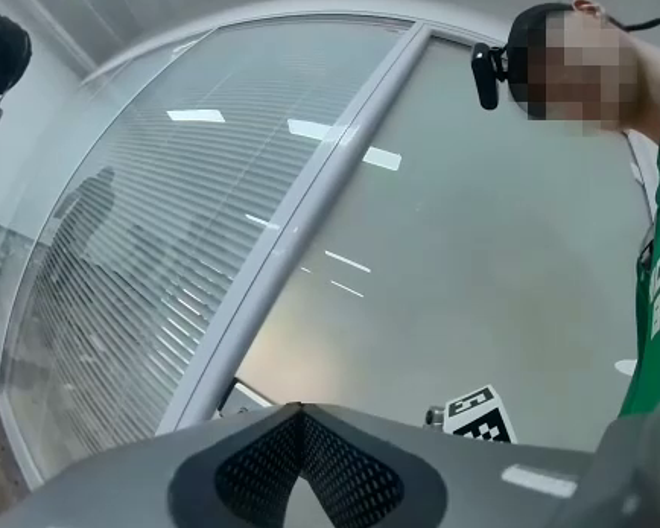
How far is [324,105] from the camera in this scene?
50.1cm

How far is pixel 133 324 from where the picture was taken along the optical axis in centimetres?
36.1

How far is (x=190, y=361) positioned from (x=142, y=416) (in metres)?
0.181

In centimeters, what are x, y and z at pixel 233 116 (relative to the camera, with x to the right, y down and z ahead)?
(-24.4, -40.1, 53.3)

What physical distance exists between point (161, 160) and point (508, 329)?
87.5cm

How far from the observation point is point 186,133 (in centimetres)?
54.2

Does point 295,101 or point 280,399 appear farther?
point 295,101

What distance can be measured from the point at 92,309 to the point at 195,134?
538 mm

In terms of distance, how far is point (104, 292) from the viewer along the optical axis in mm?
396

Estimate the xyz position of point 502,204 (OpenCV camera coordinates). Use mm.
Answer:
(342, -124, 408)

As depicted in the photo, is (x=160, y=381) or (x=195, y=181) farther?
(x=195, y=181)

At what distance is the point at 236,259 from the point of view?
0.380 meters

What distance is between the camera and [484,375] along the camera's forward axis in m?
0.310

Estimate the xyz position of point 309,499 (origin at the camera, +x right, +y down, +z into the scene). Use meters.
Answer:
(-0.022, 0.381, 0.259)

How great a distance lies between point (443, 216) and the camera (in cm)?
40.8

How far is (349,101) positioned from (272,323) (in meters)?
0.524

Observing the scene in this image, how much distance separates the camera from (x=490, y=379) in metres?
0.307

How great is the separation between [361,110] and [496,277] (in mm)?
430

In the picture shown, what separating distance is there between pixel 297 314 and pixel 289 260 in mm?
91

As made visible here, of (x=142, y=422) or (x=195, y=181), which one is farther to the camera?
(x=195, y=181)

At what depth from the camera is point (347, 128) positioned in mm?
449
